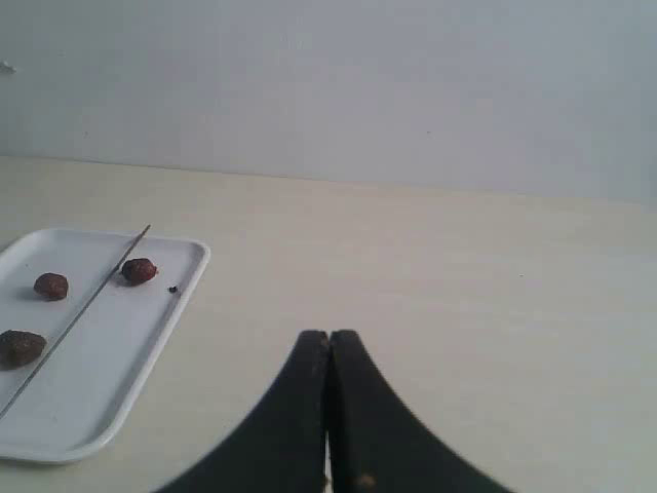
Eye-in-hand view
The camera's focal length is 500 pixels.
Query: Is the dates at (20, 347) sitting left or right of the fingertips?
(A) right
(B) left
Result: B
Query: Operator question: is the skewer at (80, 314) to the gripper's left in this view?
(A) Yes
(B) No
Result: A
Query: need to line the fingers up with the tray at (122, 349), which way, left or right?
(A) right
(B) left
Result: B
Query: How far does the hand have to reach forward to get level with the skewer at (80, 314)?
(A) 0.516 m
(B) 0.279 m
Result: B
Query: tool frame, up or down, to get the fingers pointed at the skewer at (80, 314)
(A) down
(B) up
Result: A
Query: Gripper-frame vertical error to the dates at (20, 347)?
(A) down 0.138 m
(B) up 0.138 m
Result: A
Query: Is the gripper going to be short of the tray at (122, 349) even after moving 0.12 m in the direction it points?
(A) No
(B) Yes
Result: B
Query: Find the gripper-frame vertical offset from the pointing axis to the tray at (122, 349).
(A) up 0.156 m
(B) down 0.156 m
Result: B
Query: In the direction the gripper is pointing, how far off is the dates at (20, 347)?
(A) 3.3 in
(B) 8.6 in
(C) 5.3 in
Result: B
